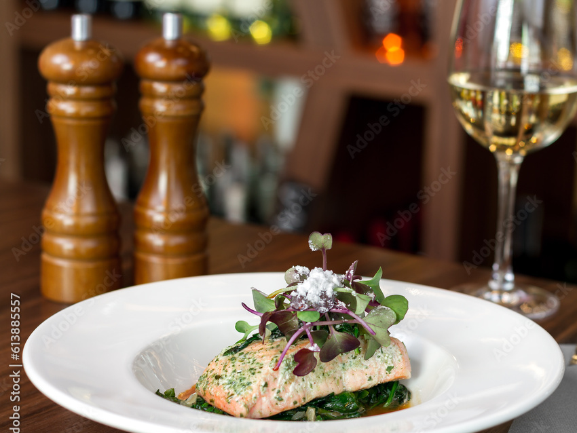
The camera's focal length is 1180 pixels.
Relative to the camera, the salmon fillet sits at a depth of 62.6cm.
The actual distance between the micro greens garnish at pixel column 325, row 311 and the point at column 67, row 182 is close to 26.7cm.
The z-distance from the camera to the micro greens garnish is 63.4cm.
